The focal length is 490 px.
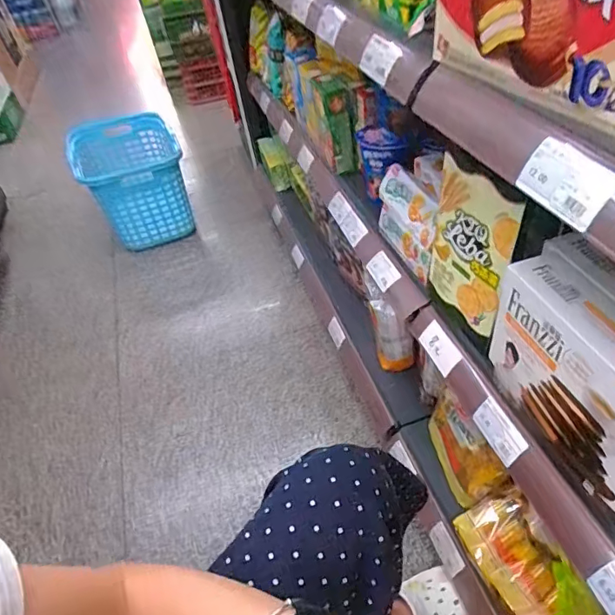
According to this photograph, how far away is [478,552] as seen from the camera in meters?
0.60

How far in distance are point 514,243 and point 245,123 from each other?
147.7cm

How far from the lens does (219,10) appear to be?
4.809 ft

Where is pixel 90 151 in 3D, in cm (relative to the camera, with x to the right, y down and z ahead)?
(-70.8, -49.6, 179.6)

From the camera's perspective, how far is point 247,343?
49.98 inches

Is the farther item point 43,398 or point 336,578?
point 43,398

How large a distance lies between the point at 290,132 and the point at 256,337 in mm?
525

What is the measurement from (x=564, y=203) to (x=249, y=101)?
4.977 feet

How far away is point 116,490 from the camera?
968 mm

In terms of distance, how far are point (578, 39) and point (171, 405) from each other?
1.02 meters

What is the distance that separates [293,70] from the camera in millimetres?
1187

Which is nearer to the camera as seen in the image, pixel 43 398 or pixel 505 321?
pixel 505 321

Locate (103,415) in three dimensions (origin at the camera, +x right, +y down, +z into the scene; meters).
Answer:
(-0.453, 0.252, 1.131)

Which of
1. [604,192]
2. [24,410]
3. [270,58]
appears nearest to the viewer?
[604,192]

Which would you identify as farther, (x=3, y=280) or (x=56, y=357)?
(x=3, y=280)

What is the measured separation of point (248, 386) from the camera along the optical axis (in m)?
1.15

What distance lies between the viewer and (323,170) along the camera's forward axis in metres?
1.14

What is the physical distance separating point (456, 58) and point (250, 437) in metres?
0.80

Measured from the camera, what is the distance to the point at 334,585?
357 millimetres

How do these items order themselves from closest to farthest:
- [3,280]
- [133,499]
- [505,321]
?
1. [505,321]
2. [133,499]
3. [3,280]

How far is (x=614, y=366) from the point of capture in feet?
1.17

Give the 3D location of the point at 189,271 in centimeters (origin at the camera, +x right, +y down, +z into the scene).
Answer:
(-35.4, -9.5, 157.7)

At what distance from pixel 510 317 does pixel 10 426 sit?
111.9 centimetres
